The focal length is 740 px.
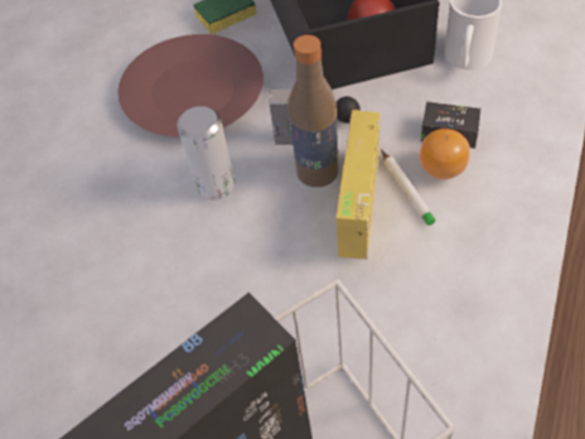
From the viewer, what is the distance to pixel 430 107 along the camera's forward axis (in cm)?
103.0

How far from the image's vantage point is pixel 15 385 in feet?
2.895

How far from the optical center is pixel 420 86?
110.5cm

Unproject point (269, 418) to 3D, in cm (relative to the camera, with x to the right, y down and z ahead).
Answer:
(-1.9, 16.8, 63.5)

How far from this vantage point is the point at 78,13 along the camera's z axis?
1.258 metres

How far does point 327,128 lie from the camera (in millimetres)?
919

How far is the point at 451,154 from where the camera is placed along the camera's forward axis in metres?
0.952

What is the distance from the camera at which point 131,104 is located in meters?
1.107

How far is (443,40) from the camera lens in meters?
1.159

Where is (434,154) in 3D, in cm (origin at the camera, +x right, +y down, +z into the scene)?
(18.7, -8.6, 95.8)

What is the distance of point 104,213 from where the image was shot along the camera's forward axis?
1013mm
